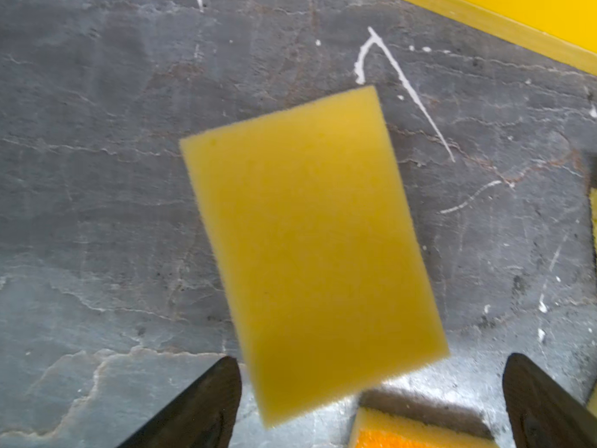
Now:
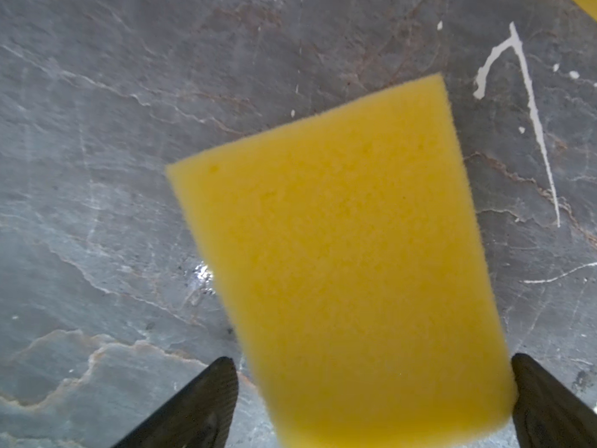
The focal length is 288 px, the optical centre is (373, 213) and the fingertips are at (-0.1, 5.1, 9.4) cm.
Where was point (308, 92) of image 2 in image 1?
[233, 113]
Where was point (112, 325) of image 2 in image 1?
[109, 338]
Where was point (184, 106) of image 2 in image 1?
[142, 147]
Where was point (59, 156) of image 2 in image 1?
[52, 209]
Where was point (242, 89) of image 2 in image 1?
[183, 124]
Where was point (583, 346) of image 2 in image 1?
[509, 254]
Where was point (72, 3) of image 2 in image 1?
[51, 96]
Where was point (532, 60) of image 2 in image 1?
[392, 47]
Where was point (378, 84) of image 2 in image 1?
[284, 94]
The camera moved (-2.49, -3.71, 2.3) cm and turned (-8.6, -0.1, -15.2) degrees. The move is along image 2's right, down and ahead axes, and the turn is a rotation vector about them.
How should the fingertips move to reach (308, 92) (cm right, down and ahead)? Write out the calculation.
Same point in image 1: (233, 113)
Lens distortion: small
With the camera's turn undone = (233, 113) rotated by (8.6, 0.1, 15.2) degrees = (262, 25)
Disparity in y = 25 − 92 = -67 px
Pixels from centre = 25 − 213 = -188 px
Depth = (focal length × move down − pixels from centre × move ahead) ÷ disparity = (288 × (-3.71) − (-188) × 2.3) ÷ (-67) = (-1068.48 − (-432.4)) ÷ (-67) = -636.08 ÷ (-67) = 9.5 cm
Right of the camera ≈ -2.1 cm
Down from the camera ≈ -3.7 cm
Offset = (right, down, depth) − fingertips = (-2.1, -3.7, 9.5) − (-0.1, 5.1, 9.4) = (-2.0, -8.8, 0.1) cm
Between the fingers? no
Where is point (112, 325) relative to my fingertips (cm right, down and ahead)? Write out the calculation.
Same point in image 1: (109, 338)
Lens distortion: small
With the camera's turn undone = (109, 338) rotated by (8.6, 0.1, 15.2) degrees = (102, 220)
Disparity in y = 220 − 325 = -105 px
Pixels from centre = 220 − 213 = 7 px
Depth = (focal length × move down − pixels from centre × move ahead) ÷ disparity = (288 × (-3.71) − 7 × 2.3) ÷ (-105) = (-1068.48 − 16.1) ÷ (-105) = -1084.58 ÷ (-105) = 10.3 cm
Right of the camera ≈ -9.4 cm
Down from the camera ≈ 3.8 cm
Offset = (right, down, depth) − fingertips = (-9.4, 3.8, 10.3) − (-0.1, 5.1, 9.4) = (-9.3, -1.3, 0.9) cm
Between the fingers? no
